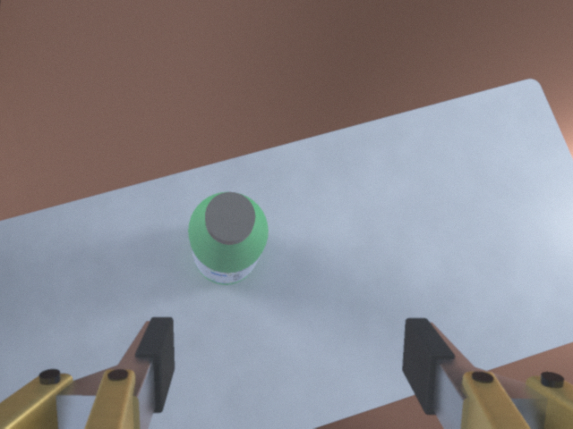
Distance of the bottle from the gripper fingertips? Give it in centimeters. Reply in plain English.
Looks like 17.0 cm.
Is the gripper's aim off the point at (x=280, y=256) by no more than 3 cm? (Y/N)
N
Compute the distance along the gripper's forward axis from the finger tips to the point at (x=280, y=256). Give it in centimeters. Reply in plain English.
The point at (x=280, y=256): 30.3 cm.
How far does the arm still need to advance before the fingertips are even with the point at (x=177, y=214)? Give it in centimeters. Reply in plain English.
Roughly 31.2 cm ahead of the tips.
